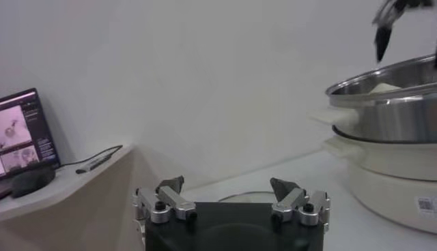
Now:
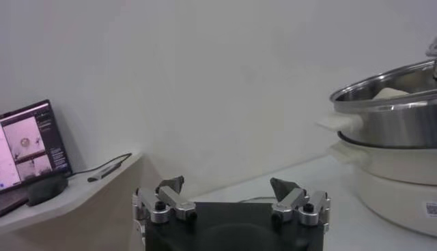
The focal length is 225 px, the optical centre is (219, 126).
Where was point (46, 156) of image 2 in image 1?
[32, 147]
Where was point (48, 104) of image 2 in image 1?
[35, 93]
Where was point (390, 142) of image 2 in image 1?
[385, 137]
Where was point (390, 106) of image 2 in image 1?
[386, 100]
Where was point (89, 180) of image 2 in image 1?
[77, 172]
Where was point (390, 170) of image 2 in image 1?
[384, 165]
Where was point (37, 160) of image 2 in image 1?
[23, 151]
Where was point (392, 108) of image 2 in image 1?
[388, 102]
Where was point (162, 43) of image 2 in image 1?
[156, 32]
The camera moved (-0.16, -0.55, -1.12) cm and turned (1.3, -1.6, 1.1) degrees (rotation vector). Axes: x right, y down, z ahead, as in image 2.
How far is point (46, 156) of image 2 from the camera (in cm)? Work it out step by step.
In image 1: (32, 147)
Lens distortion: small
Without the rotation = (32, 147) rotated by (-1.3, 1.6, -1.1) degrees = (42, 155)
Shift in x = 42 - 46 = -4 px, too small to triangulate
Depth by eye ≈ 71.1 cm
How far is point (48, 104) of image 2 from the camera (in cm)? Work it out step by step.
In image 1: (35, 93)
Lens distortion: small
Without the rotation = (35, 93) rotated by (-1.3, 1.6, -1.1) degrees = (45, 102)
Shift in x = 45 - 48 = -3 px, too small to triangulate
Depth by eye ≈ 70.5 cm
